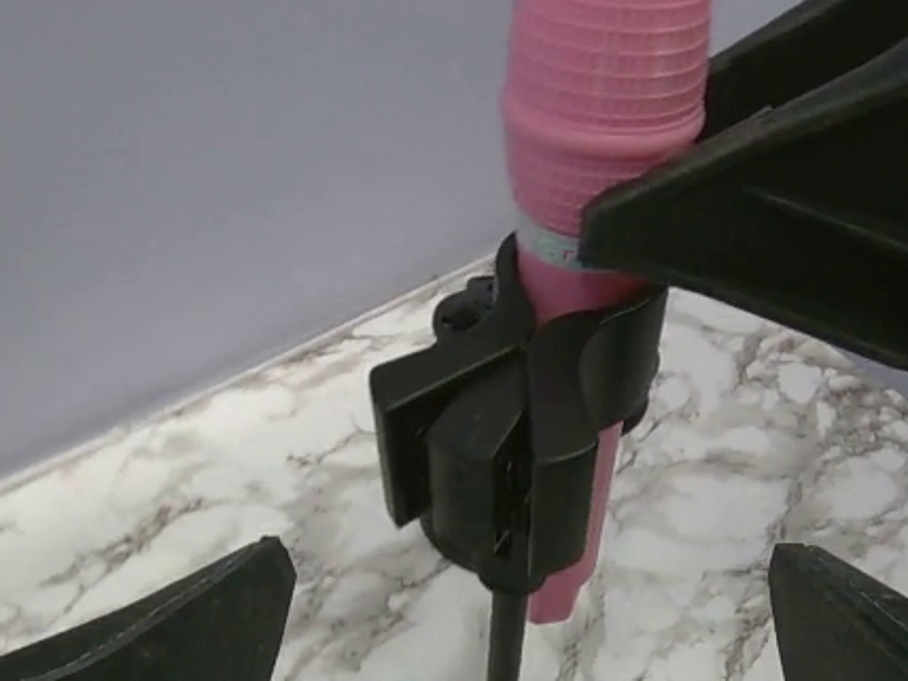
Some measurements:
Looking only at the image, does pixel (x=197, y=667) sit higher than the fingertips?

No.

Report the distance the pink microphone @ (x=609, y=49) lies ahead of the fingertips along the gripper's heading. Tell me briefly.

Approx. 82 mm.

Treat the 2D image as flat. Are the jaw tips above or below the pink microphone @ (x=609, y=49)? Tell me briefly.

The jaw tips appear below the pink microphone @ (x=609, y=49) in the 2D image.

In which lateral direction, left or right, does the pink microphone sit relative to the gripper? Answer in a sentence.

It's right for the pink microphone.

